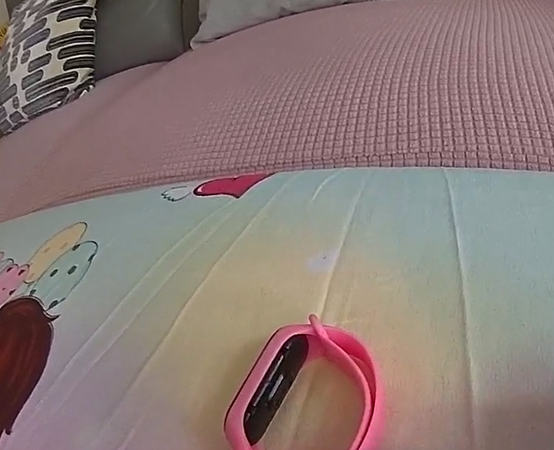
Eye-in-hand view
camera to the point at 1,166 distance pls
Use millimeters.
824
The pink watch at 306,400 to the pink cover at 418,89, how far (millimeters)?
263
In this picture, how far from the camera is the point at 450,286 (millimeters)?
167
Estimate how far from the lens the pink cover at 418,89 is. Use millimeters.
332
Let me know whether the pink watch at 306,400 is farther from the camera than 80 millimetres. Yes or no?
Yes
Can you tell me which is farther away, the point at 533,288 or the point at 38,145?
point at 38,145
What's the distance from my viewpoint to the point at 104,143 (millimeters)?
523
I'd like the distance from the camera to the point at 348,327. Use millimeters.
169
